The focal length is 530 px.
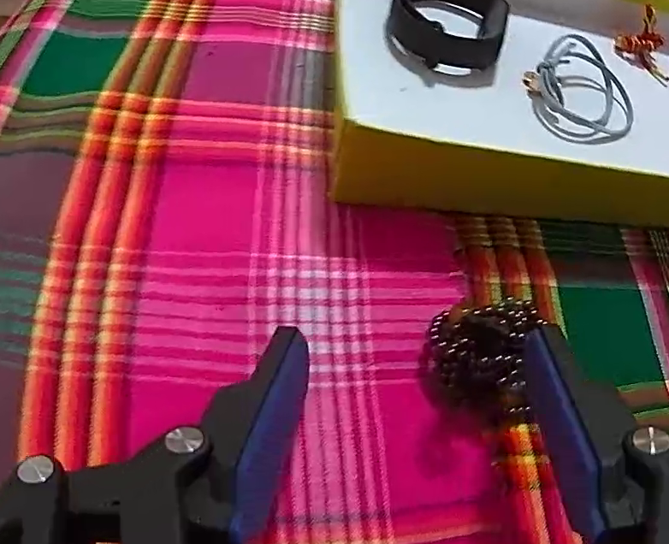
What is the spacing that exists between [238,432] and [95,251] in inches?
3.40

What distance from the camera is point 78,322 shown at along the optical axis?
0.14 m

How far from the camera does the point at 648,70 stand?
23.6 cm

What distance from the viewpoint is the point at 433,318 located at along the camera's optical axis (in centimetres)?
15.2

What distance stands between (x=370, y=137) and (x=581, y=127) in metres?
0.12

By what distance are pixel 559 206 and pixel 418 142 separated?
6.1cm

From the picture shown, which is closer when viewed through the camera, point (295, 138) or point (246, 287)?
point (246, 287)

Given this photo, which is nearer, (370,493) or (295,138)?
(370,493)

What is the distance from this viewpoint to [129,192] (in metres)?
0.16

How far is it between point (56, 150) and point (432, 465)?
0.503 ft

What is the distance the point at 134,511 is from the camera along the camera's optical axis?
0.07m

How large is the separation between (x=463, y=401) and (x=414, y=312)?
3.0cm

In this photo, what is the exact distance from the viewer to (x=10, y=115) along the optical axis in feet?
0.54

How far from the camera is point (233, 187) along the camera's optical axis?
0.16 metres

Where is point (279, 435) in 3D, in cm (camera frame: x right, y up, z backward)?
(-1.1, -3.2, -9.9)

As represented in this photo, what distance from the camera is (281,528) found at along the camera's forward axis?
0.12 m

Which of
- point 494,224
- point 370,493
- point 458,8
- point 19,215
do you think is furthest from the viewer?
point 458,8

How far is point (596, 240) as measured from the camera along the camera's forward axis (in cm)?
17.4

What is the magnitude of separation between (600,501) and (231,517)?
5.6 cm

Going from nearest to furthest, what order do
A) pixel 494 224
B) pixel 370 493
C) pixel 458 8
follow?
pixel 370 493 < pixel 494 224 < pixel 458 8

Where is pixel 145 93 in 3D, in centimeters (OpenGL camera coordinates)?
(-7.2, 6.3, -17.8)

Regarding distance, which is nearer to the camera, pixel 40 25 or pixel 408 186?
pixel 408 186

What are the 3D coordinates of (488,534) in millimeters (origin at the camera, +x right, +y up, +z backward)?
(37, -70, -122)
